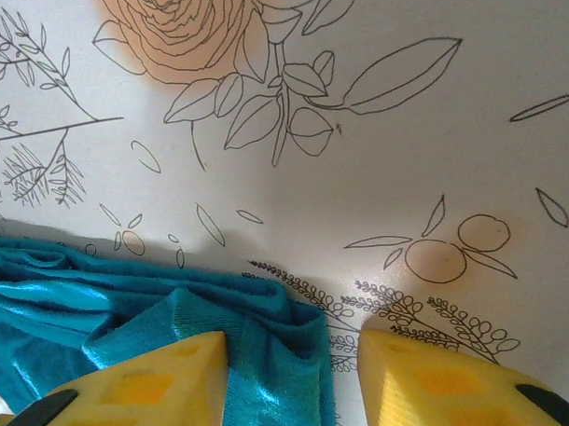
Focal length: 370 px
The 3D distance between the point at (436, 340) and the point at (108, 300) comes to 0.10 metres.
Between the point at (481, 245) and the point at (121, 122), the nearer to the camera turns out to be the point at (481, 245).
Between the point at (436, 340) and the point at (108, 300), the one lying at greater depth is the point at (108, 300).
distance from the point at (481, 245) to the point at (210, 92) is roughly 0.06 metres
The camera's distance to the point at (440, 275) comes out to 0.07 metres.
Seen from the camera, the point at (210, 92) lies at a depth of 0.08 metres.
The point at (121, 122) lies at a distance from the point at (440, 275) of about 0.08 metres.
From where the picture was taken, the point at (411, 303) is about 0.08 metres away.
